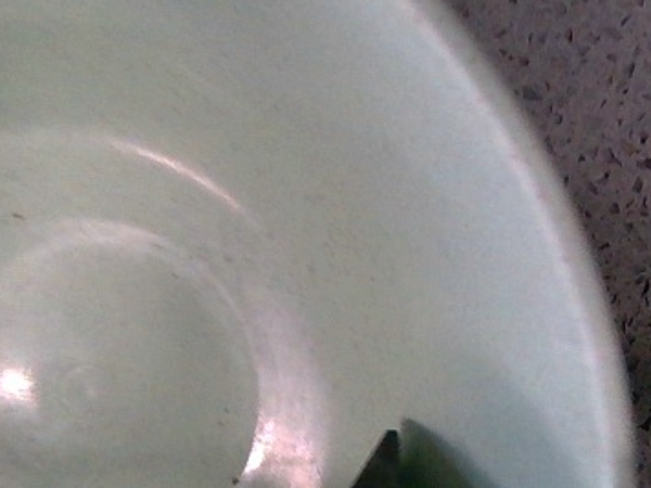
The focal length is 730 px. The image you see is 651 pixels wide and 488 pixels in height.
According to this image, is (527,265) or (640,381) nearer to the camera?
(527,265)

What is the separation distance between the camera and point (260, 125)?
0.104 metres

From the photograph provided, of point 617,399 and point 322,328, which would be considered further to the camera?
point 322,328

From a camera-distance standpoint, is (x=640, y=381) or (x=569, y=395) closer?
(x=569, y=395)

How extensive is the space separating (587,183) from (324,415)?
0.059m

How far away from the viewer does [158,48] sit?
101mm

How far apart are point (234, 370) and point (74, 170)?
41 millimetres

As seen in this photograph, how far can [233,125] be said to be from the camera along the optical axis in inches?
4.22

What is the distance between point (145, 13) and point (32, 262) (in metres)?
0.048

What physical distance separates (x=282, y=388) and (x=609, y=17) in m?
0.085

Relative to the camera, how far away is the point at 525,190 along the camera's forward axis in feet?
0.212

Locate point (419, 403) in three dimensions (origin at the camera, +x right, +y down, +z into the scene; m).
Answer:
(0.013, 0.022, 0.101)

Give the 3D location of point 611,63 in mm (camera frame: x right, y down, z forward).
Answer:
(50, -31, 124)

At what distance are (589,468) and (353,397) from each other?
2.04 inches

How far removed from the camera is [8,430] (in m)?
0.121

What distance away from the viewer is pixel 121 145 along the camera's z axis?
0.117 metres

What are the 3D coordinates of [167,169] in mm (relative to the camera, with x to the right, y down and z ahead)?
(-24, -12, 117)

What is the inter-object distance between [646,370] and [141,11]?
9.3 centimetres

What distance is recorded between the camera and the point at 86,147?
0.118 metres

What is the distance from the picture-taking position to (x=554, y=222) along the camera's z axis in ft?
0.207

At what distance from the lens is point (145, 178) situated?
0.386ft
